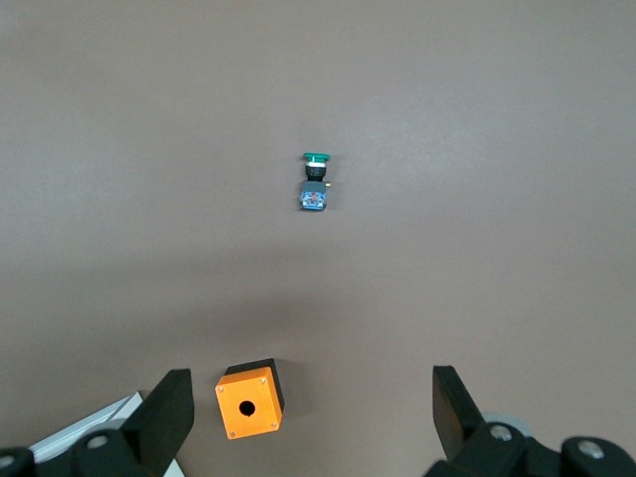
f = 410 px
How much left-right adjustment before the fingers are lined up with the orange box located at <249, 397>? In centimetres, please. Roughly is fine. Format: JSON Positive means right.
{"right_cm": -11}
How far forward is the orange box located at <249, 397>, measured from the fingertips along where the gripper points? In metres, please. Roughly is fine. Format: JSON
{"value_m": 0.36}
